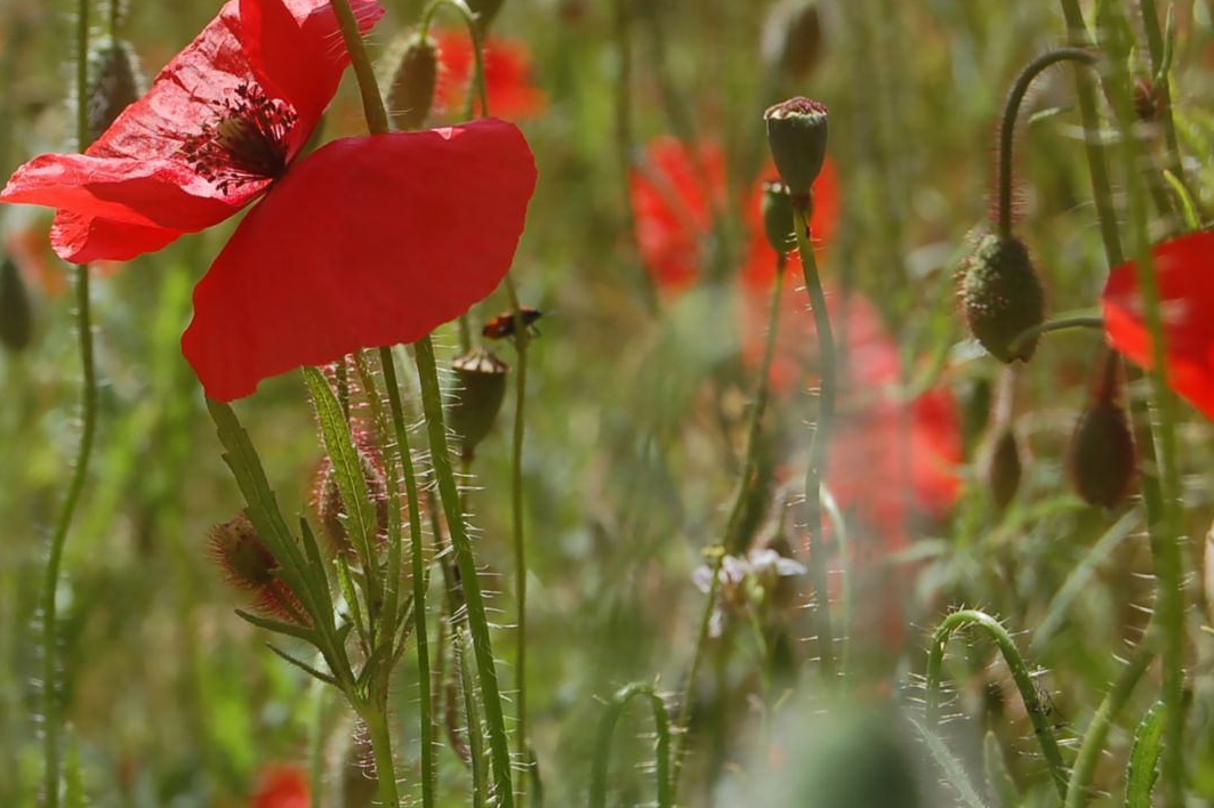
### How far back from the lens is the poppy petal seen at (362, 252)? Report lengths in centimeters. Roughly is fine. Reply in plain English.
Seen from the camera, the poppy petal seen at (362, 252) lies at a depth of 34 cm.

